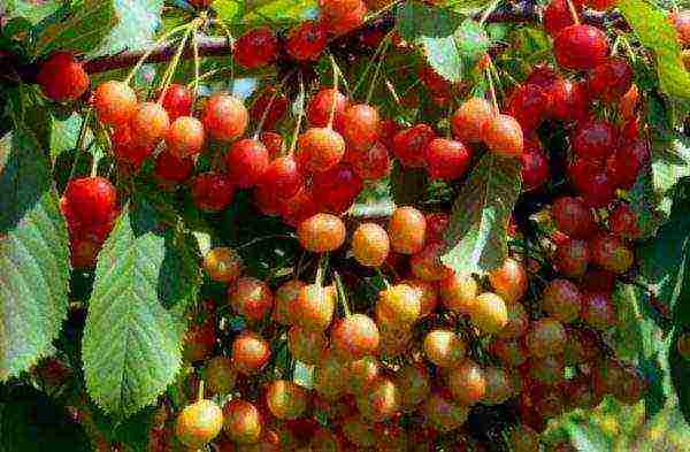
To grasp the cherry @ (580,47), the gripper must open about 20 mm.
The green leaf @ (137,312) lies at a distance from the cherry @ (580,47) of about 191 mm.
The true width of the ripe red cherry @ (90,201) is 20 mm.
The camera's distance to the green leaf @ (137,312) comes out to 614 mm.
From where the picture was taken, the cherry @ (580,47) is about 621 mm away.
